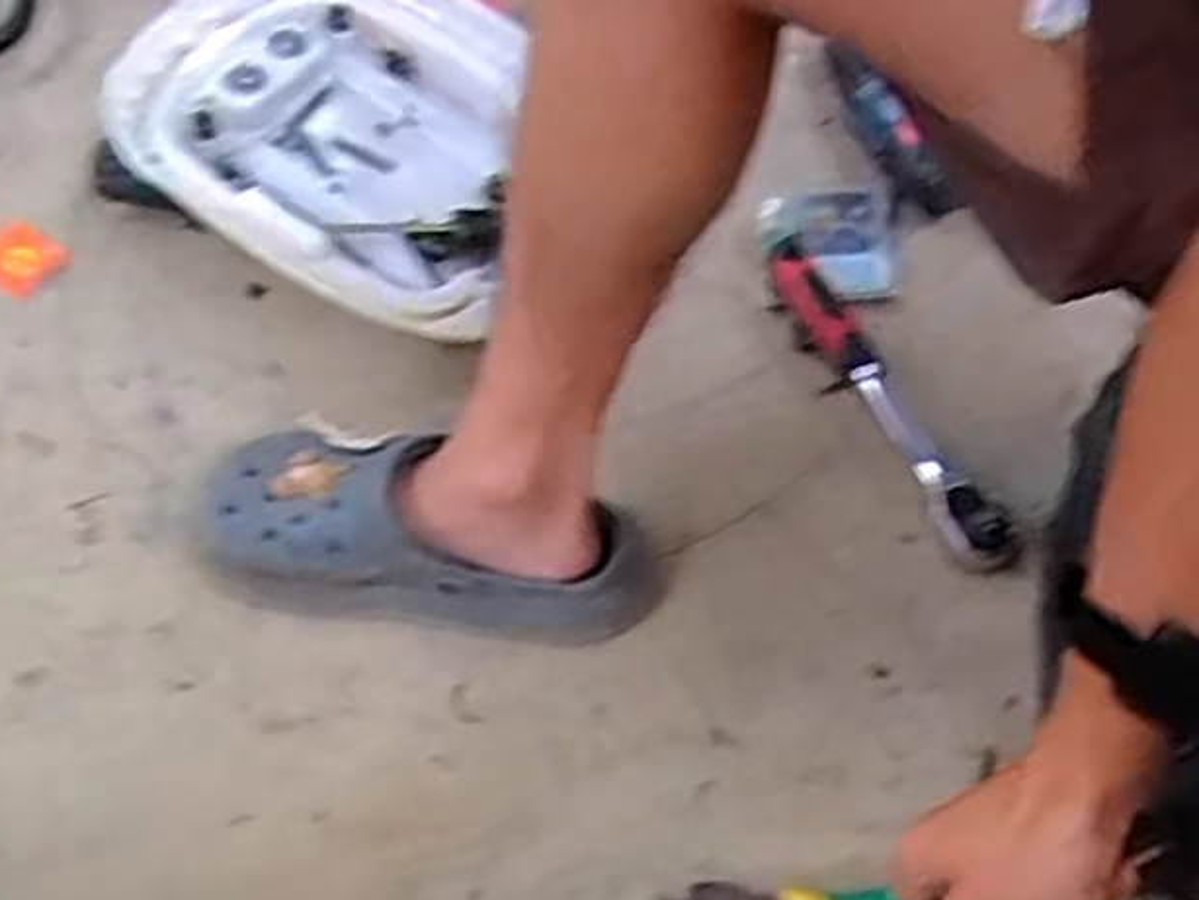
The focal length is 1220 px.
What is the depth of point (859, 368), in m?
0.728
